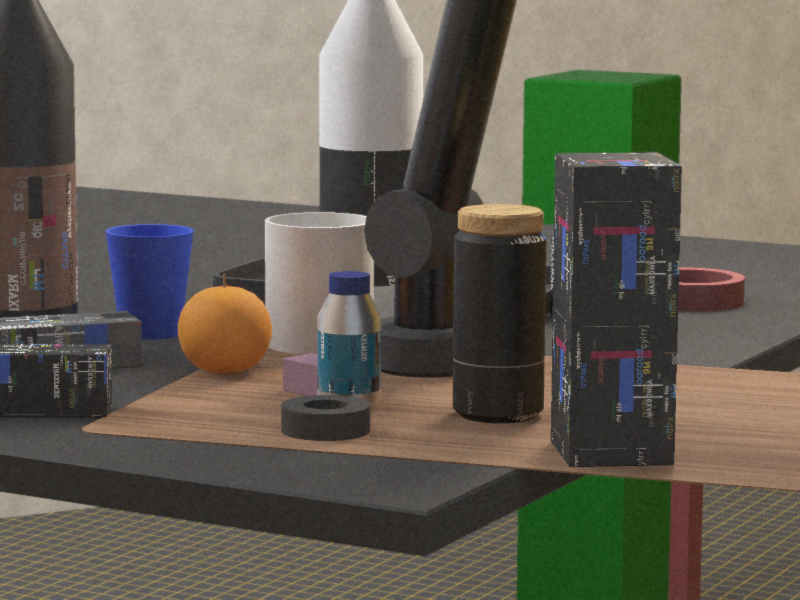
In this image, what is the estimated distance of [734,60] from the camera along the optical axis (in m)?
5.49

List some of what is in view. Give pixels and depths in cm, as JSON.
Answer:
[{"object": "jar", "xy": [499, 313], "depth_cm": 180.8}, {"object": "cup", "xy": [151, 274], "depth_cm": 212.0}]

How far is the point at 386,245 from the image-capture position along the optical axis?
1.99 m

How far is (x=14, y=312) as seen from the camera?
2043 mm

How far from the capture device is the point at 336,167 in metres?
2.16

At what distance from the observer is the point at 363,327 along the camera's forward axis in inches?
72.61

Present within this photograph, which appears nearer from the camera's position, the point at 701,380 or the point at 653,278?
the point at 653,278

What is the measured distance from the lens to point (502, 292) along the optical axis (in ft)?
5.92

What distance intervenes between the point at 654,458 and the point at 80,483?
383 mm

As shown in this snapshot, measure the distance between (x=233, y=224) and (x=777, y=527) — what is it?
7.578 feet

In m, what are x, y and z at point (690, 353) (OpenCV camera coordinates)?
(0.237, 0.044, 2.093)

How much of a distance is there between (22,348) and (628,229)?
1.525 ft

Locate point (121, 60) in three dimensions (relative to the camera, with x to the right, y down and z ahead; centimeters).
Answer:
(-52.8, -45.4, 485.7)

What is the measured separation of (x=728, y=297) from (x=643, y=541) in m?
1.46

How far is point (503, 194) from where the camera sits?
207.90 inches

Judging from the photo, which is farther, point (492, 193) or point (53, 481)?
point (492, 193)

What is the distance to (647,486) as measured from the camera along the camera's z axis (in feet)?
12.15
